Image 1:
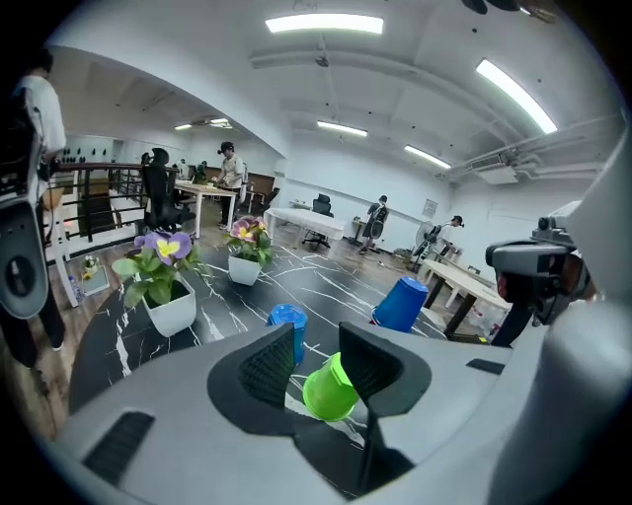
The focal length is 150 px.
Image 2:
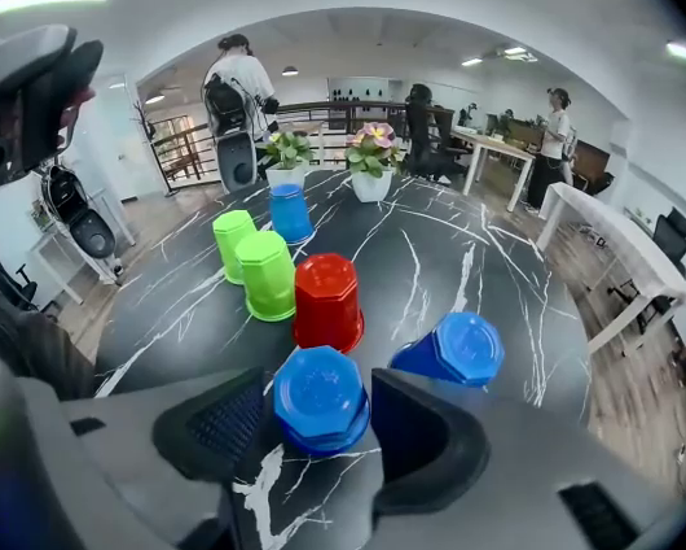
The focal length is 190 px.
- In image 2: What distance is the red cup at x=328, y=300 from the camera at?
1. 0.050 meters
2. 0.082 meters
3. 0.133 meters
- 3
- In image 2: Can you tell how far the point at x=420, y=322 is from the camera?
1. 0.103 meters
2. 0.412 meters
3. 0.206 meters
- 3
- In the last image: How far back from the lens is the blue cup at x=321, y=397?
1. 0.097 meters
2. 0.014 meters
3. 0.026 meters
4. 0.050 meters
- 1
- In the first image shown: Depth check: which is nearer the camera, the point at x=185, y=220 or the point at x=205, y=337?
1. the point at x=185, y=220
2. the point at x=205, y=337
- 2
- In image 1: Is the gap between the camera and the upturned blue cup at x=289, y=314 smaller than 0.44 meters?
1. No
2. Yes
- 2
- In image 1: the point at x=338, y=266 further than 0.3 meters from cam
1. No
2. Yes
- 2
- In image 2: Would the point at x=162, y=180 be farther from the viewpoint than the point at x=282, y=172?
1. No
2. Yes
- 2
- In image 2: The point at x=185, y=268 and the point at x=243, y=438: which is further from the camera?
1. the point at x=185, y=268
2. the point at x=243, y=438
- 1
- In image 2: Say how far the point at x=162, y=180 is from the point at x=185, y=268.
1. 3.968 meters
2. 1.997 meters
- 1
